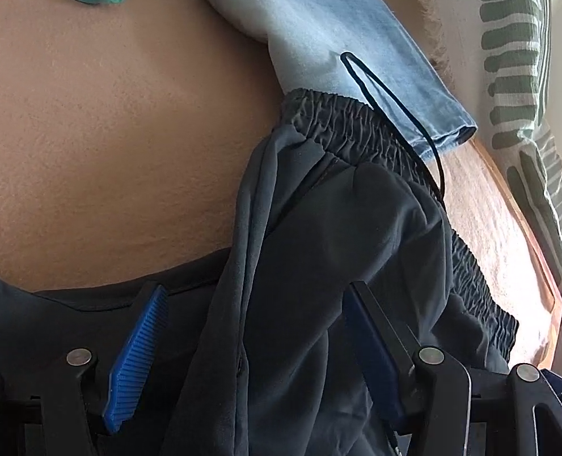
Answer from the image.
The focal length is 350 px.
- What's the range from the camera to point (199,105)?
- About 8.2 inches
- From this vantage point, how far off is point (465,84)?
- About 19.6 inches
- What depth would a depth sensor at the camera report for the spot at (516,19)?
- About 15.7 inches
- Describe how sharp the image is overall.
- Mostly clear, slightly soft
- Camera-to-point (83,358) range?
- About 2.5 inches
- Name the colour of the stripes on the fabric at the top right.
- Muted green
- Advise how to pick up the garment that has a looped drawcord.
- Pinch a fold of the fabric firmly and lift slowly, keeping the cord loop from snagging.
